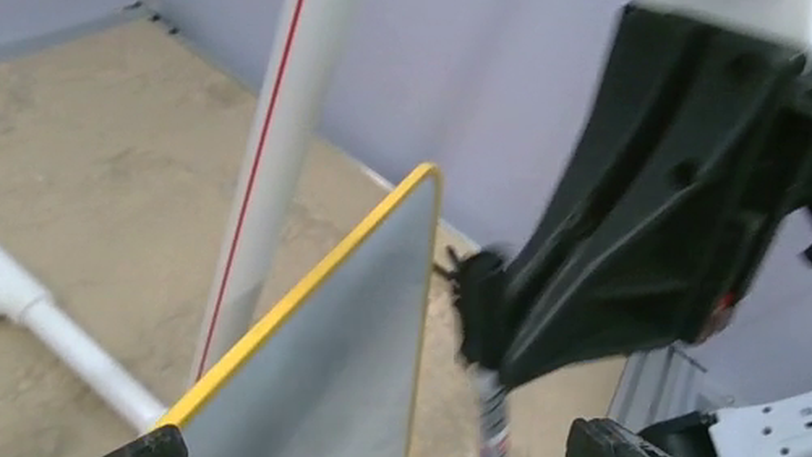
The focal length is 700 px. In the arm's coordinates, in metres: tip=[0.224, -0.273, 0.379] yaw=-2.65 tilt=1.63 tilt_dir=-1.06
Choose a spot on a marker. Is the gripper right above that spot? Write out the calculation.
Marker: pixel (493, 449)
Where the gripper would land: below the picture
Gap right in the picture ~ 0.058 m
Gap up in the picture ~ 0.047 m
Picture right, in the arm's axes = (cos(yaw), sin(yaw)) = (cos(-2.65), sin(-2.65)) = (-0.882, -0.472)
Picture up, in the arm's axes = (-sin(yaw), cos(yaw)) = (0.472, -0.882)
Move = gap right * picture right + gap up * picture up = 0.058 * (-0.882, -0.472) + 0.047 * (0.472, -0.882) = (-0.029, -0.069) m
Target = tip + move = (0.224, -0.273) + (-0.029, -0.069) = (0.195, -0.342) m
Length of the move = sqrt((-0.029)**2 + (-0.069)**2) = 0.075 m
Lined up (within 0.02 m)? 0.075 >= 0.02, so no
